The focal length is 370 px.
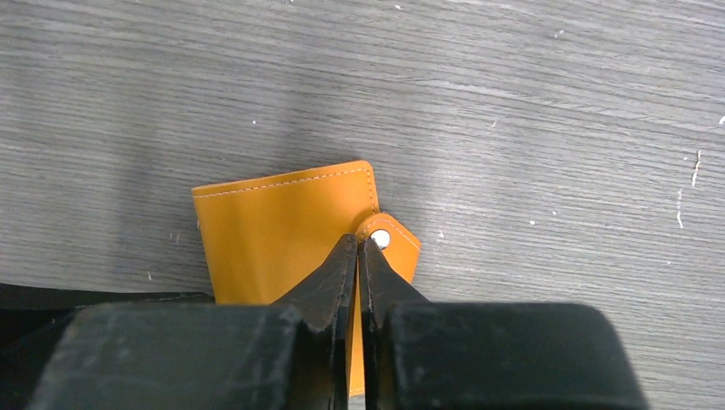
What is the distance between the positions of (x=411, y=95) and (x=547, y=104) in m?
0.06

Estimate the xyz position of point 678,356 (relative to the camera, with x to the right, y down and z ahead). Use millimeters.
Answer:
(170, 82, 199)

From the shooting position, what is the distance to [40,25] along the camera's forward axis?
146 mm

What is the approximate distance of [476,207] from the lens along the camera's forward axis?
174mm

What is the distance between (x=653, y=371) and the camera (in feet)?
0.65

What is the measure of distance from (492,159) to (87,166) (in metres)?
0.18

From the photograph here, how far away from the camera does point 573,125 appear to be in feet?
0.56

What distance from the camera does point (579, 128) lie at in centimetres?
17.1

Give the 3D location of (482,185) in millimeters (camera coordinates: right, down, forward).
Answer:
(55, -10, 173)

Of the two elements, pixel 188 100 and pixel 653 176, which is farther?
pixel 653 176

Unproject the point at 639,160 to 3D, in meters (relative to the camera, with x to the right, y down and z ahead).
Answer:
(0.132, -0.022, 0.177)

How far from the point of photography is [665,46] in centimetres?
16.8

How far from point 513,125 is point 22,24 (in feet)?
0.68

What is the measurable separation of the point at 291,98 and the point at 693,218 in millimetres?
206

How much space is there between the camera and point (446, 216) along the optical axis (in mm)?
174

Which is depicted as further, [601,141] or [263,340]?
[601,141]

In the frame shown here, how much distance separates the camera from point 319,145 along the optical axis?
0.535ft

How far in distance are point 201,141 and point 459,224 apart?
122mm

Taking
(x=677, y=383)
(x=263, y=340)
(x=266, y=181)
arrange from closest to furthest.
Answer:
(x=263, y=340) → (x=266, y=181) → (x=677, y=383)

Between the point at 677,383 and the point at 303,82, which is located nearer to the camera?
the point at 303,82

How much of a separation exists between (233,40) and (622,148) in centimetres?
18.4

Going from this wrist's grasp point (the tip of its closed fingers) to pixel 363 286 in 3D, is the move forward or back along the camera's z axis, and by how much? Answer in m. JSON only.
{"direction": "back", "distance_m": 0.054}

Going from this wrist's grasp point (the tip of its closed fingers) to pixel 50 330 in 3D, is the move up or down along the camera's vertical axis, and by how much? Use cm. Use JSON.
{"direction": "down", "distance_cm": 2.1}

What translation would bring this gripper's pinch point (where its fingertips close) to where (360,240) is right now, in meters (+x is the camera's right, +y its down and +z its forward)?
(0.001, -0.003, 0.001)

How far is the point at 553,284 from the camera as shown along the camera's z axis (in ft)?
0.61

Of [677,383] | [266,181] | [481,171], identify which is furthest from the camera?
[677,383]

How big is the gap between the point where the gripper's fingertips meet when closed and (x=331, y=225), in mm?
14
